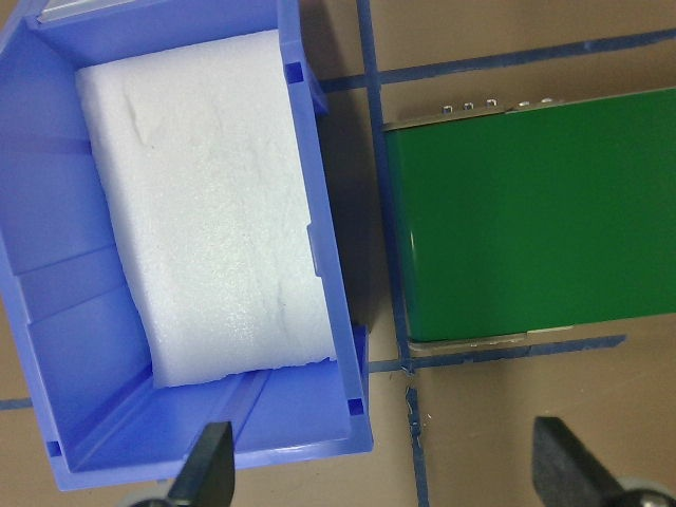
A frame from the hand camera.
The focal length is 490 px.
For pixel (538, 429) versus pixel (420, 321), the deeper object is pixel (420, 321).
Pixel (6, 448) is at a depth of 46.2 cm.
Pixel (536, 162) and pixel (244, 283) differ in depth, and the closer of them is pixel (536, 162).
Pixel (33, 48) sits 33.2 cm from the camera.
